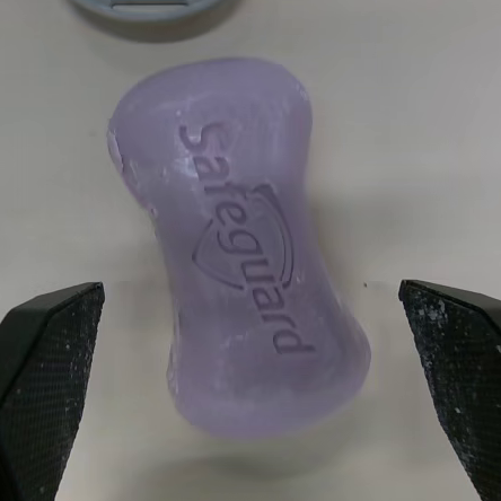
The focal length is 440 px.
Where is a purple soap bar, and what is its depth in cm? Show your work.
Location: (208, 138)
Endpoints: (194, 64), (284, 432)
Size in the image = √((284 − 194)² + (432 − 64)²) = 379 px
True size ≈ 8.1 cm
Distance = focal length × true size ÷ size in the image = 440 × 8.1 ÷ 379 = 9.4 cm
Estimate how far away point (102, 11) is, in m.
0.108
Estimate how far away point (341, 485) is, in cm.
10.1
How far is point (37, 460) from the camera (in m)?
0.067
